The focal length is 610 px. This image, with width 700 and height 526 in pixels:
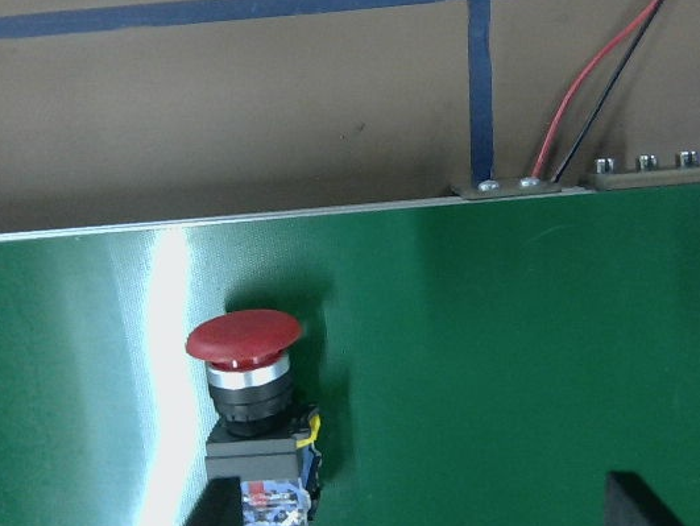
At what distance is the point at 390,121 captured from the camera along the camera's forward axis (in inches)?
11.10

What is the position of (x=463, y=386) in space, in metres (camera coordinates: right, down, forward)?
(0.042, 0.046, 0.228)

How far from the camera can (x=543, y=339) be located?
0.725ft

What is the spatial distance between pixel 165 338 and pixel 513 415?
135 millimetres

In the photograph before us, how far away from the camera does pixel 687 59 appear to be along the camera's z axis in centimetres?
26.2

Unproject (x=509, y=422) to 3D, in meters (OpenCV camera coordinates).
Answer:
(0.060, 0.060, 0.228)

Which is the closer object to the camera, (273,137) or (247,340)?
(247,340)

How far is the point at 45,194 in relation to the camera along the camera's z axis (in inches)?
12.06

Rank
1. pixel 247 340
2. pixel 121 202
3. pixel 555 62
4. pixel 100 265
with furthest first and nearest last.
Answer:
pixel 121 202, pixel 555 62, pixel 100 265, pixel 247 340

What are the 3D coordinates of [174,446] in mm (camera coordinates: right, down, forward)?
(-69, 73, 245)

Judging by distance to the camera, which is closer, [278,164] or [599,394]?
[599,394]

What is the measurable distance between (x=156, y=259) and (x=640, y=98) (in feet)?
0.709

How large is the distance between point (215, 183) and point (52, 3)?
0.364 ft

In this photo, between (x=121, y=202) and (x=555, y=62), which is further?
(x=121, y=202)

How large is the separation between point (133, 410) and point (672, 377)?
0.672ft

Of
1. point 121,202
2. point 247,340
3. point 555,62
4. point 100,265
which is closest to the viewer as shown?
point 247,340

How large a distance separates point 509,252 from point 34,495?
0.705 ft

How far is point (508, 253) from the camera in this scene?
217mm

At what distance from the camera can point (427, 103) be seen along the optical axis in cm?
27.9

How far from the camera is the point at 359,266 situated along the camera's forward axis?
0.736ft

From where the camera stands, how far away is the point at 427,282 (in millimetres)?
223

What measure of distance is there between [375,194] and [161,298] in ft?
0.356

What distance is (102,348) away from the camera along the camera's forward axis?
242mm
